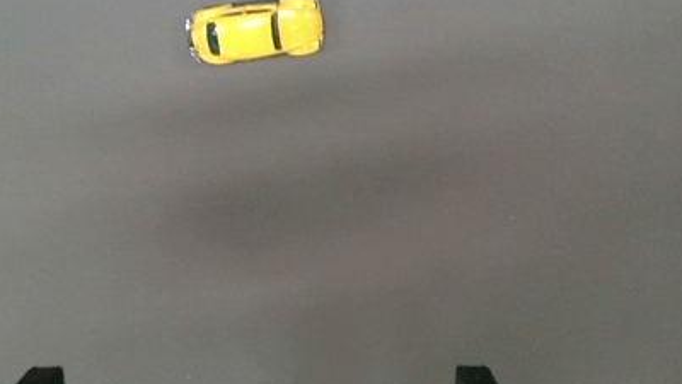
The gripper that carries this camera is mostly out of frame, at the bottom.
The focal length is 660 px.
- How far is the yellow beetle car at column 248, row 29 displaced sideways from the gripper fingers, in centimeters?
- 3.4cm left.
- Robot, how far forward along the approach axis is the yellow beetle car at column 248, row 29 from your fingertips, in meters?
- 0.361m.
